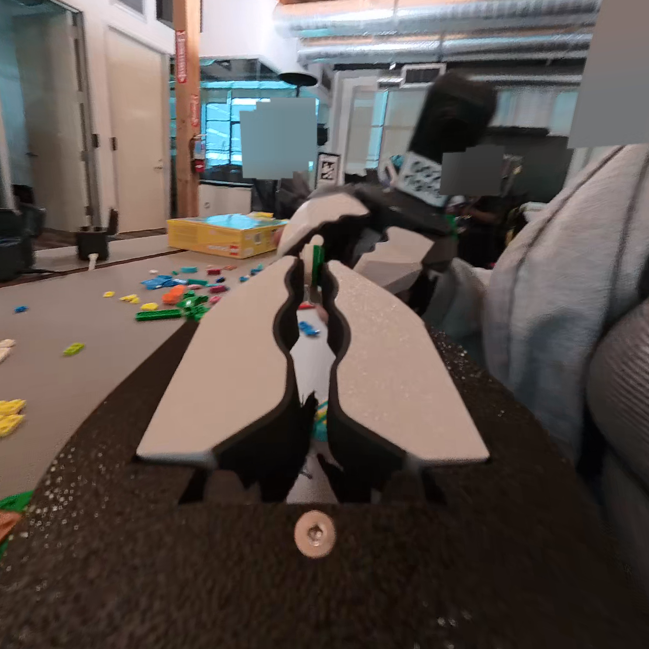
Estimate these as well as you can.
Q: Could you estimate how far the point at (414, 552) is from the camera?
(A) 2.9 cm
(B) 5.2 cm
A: (B) 5.2 cm
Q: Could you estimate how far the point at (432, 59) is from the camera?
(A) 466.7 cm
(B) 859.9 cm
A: (A) 466.7 cm
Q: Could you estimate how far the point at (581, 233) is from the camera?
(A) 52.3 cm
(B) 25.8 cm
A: (B) 25.8 cm
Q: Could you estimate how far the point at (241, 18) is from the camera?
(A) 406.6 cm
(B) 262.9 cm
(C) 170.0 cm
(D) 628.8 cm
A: (A) 406.6 cm
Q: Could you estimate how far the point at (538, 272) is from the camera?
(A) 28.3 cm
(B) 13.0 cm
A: (A) 28.3 cm
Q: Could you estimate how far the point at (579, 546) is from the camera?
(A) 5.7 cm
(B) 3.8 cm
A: (A) 5.7 cm
